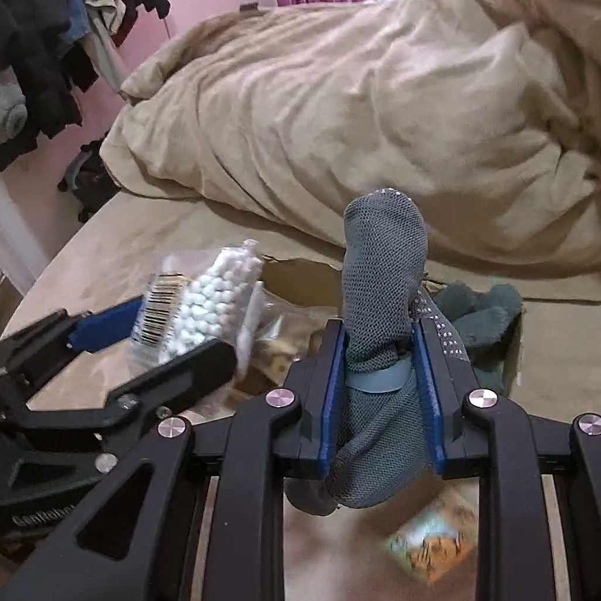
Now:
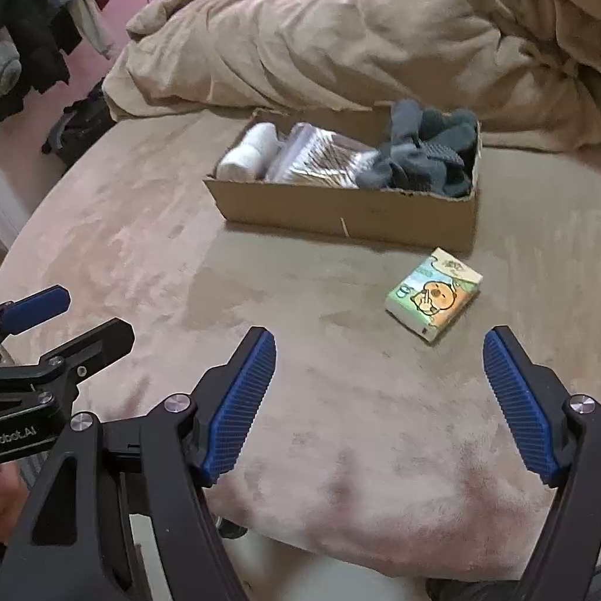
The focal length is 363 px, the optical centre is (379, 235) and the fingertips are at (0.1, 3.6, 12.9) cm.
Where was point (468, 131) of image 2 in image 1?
[499, 316]
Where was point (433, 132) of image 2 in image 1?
[455, 313]
